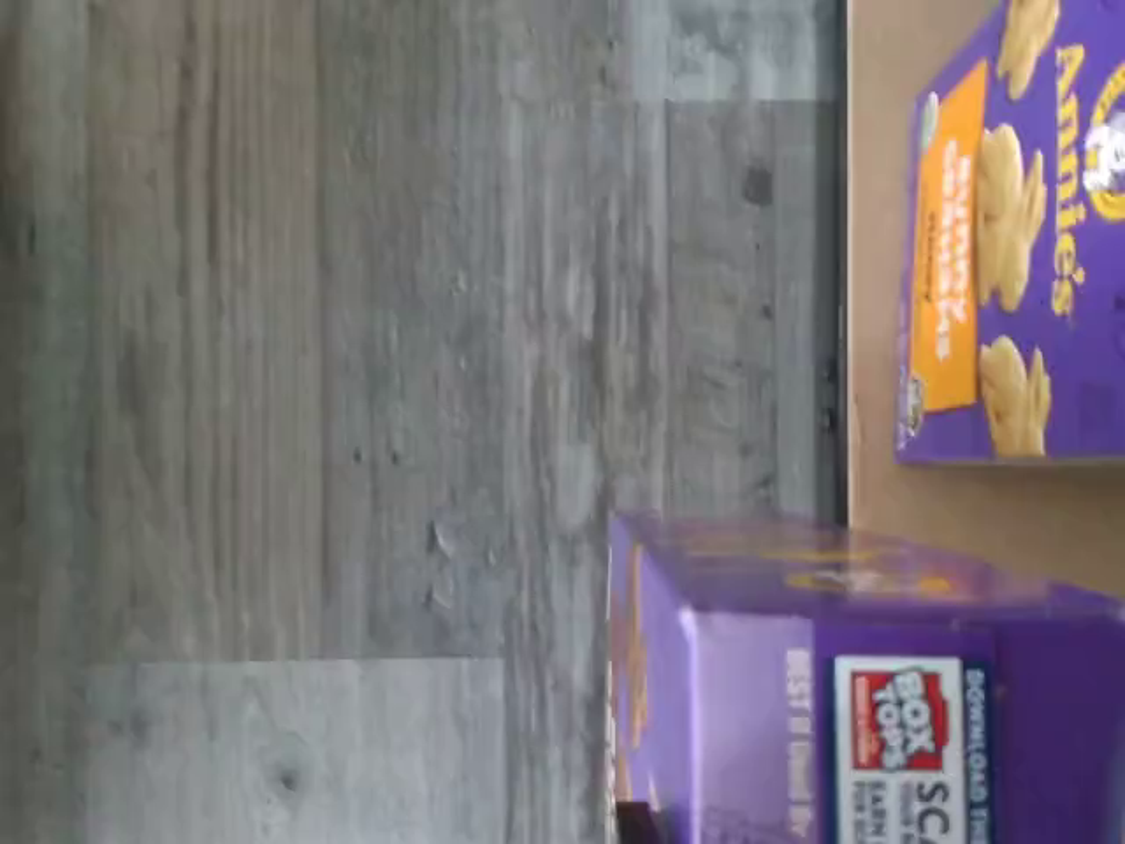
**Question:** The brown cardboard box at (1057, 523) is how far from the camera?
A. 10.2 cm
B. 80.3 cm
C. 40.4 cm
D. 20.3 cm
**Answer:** C

